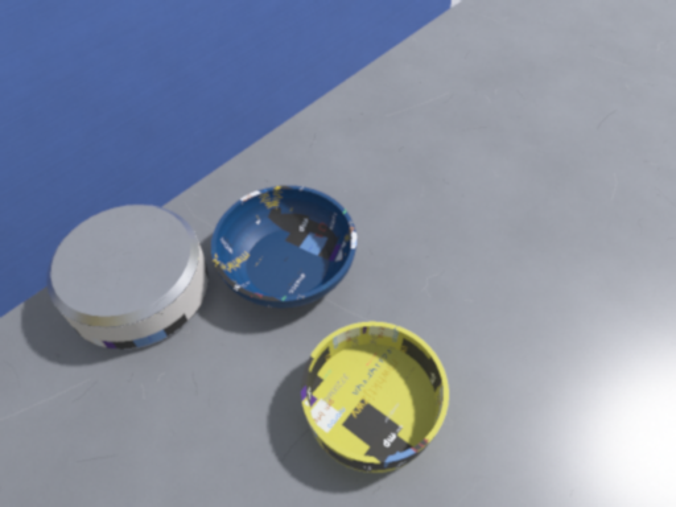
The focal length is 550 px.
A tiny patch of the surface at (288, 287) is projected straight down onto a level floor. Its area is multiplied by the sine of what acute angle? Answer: 90 degrees.
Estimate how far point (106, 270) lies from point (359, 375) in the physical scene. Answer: 15.2 cm.
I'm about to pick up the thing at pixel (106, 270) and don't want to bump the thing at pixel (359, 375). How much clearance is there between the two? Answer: 7.9 cm.
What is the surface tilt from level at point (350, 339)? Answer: 85 degrees.
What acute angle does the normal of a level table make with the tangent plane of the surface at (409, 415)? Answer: 90 degrees.
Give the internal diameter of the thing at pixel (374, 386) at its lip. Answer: 6.9 cm.
